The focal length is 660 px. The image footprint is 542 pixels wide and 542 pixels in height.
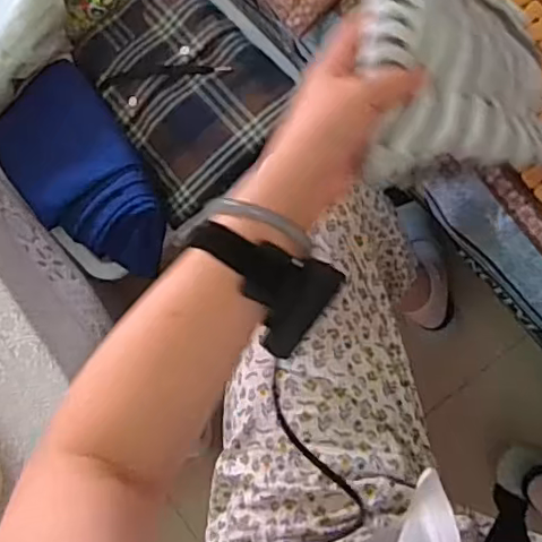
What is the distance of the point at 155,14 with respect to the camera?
2.607 ft

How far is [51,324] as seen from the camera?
2.156ft

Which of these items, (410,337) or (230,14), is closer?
(230,14)

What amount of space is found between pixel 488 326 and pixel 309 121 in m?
0.71

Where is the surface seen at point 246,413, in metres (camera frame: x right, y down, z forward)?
(-0.020, 0.118, 0.553)

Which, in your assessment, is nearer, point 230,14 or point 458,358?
point 230,14

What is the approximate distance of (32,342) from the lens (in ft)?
2.05

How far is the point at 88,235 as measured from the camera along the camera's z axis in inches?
30.70

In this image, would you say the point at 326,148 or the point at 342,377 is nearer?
the point at 326,148

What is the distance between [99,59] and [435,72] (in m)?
0.51

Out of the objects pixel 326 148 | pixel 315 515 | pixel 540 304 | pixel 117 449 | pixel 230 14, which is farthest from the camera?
pixel 230 14

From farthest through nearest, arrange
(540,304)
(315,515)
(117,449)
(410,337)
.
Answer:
1. (410,337)
2. (540,304)
3. (315,515)
4. (117,449)

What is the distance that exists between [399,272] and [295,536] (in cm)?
30.5

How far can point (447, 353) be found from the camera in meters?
1.01

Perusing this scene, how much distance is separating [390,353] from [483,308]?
47.9 cm

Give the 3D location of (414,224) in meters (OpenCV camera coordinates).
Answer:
(0.200, -0.065, 0.918)

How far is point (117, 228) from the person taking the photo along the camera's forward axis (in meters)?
0.76

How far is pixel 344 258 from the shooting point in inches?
22.58

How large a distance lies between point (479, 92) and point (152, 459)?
31.2 centimetres

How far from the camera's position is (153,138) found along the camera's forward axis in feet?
2.58

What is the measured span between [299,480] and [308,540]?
0.04 meters

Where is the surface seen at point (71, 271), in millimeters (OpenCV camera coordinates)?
(-241, 0, 807)

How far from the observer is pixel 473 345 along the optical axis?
101.6 cm
